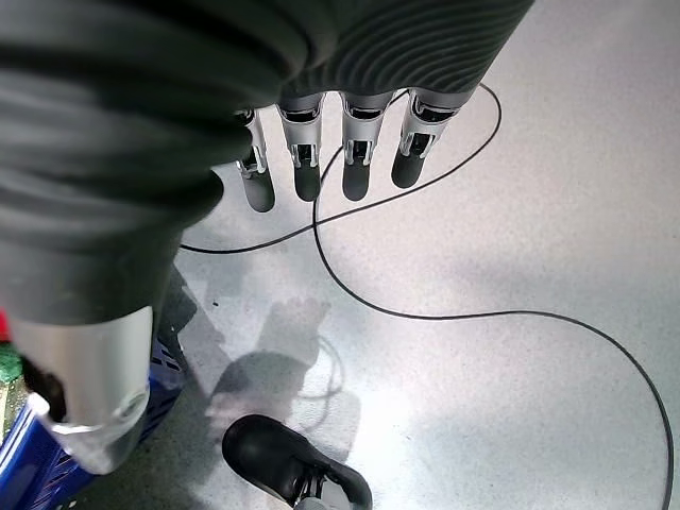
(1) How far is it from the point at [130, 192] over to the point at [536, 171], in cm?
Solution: About 71.0 centimeters, straight-line.
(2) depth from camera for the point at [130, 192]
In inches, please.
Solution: I'd estimate 1.8 inches.
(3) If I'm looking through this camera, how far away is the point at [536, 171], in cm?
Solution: About 60.5 centimeters from the camera.
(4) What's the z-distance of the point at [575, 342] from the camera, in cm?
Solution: I'd say 51.1 centimeters.
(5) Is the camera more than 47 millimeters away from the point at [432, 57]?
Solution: yes
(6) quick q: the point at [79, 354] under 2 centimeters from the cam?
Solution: no
